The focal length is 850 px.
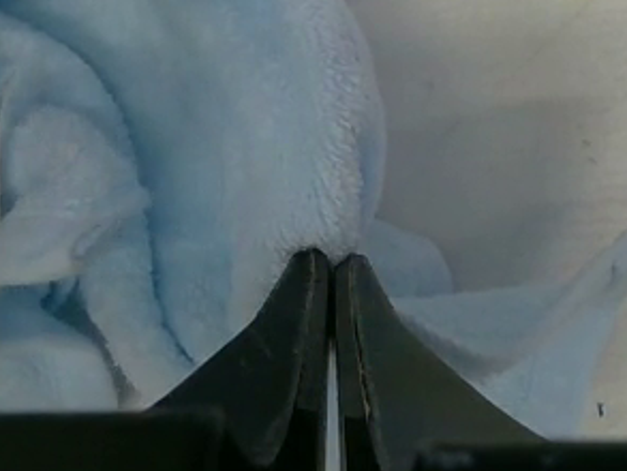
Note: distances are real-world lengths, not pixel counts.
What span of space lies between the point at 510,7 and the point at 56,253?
13.1cm

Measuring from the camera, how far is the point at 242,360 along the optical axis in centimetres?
9.6

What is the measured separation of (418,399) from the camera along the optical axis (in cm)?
8.5

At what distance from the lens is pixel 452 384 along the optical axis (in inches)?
3.53

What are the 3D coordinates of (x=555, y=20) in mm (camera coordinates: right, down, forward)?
(63, -56, 215)

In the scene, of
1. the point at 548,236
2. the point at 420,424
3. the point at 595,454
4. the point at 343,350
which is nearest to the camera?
the point at 595,454

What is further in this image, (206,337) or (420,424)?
(206,337)

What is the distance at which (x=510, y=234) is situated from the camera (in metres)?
0.233

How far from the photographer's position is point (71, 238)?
0.208 metres

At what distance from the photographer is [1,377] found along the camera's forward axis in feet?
0.714

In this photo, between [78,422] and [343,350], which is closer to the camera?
[78,422]

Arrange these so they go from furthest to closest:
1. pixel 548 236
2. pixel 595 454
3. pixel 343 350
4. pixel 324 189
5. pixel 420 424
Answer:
1. pixel 548 236
2. pixel 324 189
3. pixel 343 350
4. pixel 420 424
5. pixel 595 454

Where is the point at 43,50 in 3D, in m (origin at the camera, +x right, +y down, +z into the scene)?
(-0.072, -0.050, 0.225)

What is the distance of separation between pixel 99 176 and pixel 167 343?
4.6 centimetres

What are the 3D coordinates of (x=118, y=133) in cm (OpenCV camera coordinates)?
(-5.2, -2.7, 22.5)

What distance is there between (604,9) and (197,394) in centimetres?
16.9

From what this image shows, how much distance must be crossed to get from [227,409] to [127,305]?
0.137 metres

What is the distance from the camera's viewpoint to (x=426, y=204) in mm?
237

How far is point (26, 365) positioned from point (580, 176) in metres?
0.153

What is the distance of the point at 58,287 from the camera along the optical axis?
8.59 inches

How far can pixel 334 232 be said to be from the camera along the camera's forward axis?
0.146 metres

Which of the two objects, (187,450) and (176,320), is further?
(176,320)
